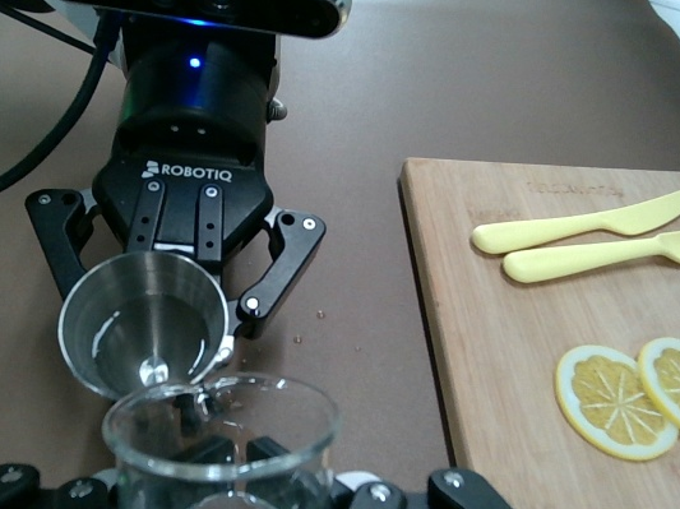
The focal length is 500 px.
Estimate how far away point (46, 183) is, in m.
0.351
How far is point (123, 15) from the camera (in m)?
0.197
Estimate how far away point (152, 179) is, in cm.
19.2
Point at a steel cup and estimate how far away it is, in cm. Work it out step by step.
Pixel: (140, 322)
Edge pixels: (58, 342), (224, 301)
Span in the image = √((224 - 58)² + (342 - 301)²) = 171 px
True span ≈ 4.7 cm
Depth = focal length · true span / span in the image = 500 · 4.7 / 171 = 13.7 cm
